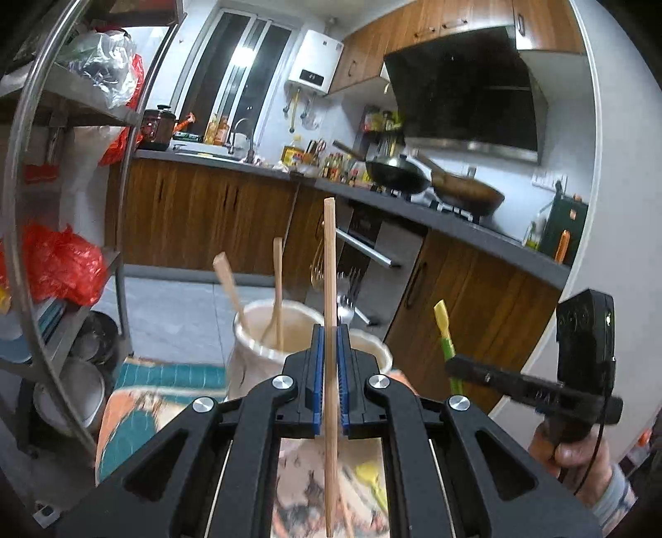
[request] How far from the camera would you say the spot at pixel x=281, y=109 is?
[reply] 174.9 cm
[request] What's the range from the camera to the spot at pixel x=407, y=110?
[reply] 125.6 cm
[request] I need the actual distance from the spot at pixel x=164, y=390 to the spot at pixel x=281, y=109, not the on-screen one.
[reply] 211.3 cm
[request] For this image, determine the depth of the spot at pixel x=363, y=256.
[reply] 93.4 cm
